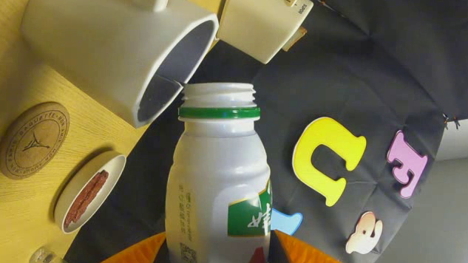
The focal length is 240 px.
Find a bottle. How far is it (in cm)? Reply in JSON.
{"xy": [220, 173], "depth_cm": 9.3}
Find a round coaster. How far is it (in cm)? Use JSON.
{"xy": [36, 132], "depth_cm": 16.6}
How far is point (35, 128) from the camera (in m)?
0.161
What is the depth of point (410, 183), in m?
0.885
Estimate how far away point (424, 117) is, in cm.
92.1
